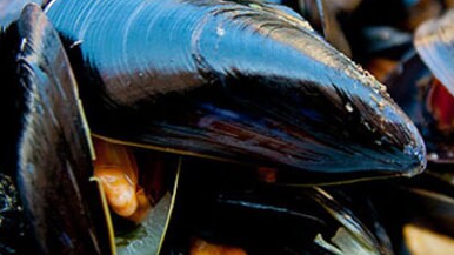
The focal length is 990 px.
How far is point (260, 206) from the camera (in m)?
0.17
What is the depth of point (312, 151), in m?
0.17
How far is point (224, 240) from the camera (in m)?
0.17
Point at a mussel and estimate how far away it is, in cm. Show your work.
Pixel: (225, 79)
Endpoints: (48, 14), (420, 152)
Size in the image = sqrt((420 - 48)^2 + (152 - 14)^2) = 397 px
True size: about 6.6 cm
Depth = focal length * true size / size in the image = 990 * 6.6 / 397 = 16.5 cm
